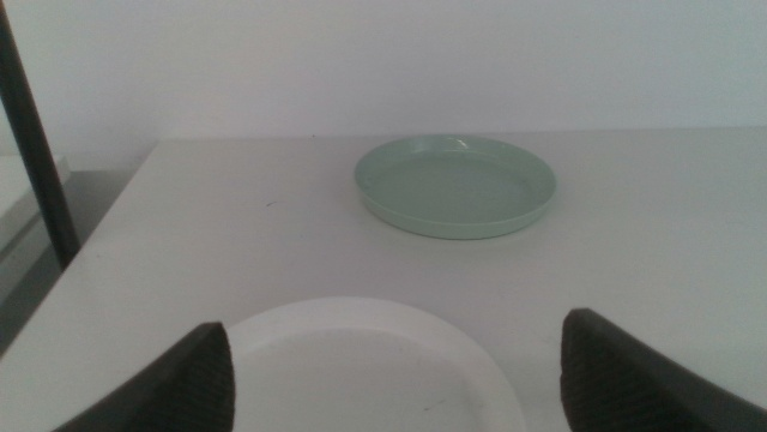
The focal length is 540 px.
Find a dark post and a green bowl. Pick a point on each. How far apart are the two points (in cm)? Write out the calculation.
Dark post: at (14, 85), depth ≈ 37.6 cm
Green bowl: at (453, 186), depth ≈ 53.9 cm
Difference in the image plane ≈ 32.9 cm
Depth difference = 53.9 − 37.6 = 16.3 cm
Distance = √(difference in the image plane² + depth difference²) = √(32.9² + 16.3²) = 36.7 cm
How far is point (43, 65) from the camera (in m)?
0.584
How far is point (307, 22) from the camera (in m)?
0.578
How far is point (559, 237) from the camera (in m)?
0.456
